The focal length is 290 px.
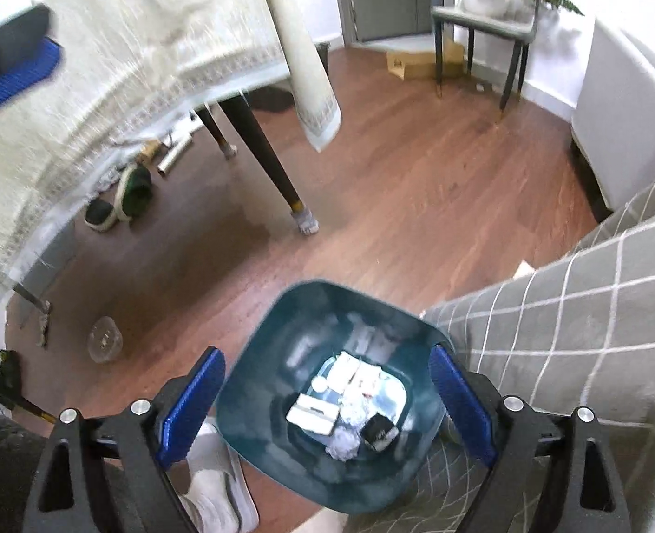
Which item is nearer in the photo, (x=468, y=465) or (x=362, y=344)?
(x=468, y=465)

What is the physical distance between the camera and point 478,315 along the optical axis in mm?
223

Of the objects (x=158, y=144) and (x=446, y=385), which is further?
(x=158, y=144)

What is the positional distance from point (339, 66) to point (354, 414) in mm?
1716

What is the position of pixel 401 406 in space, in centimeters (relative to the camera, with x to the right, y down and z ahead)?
(14.0, 26.4, 48.3)

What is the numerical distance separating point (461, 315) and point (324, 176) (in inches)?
27.26

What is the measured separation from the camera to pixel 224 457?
0.442 metres

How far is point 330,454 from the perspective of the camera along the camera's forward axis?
1.401 ft

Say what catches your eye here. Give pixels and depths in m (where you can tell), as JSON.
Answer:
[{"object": "white slipper", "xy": [215, 503]}, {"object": "clear cup", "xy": [105, 339]}, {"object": "teal waste bin", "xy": [252, 399], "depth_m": 0.358}, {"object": "checked-cloth table", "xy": [582, 325]}]

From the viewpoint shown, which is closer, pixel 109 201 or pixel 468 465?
pixel 468 465

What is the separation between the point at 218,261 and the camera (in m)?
0.741

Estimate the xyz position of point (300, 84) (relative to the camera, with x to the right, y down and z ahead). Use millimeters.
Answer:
(-40, -271, 364)

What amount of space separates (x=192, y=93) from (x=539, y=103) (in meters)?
1.582

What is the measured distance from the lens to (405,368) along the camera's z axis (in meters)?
0.492

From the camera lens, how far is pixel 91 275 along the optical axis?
806mm

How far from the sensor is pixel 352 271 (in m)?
0.666

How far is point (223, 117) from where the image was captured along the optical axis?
1.202 metres

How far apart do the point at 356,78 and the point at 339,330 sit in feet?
4.366
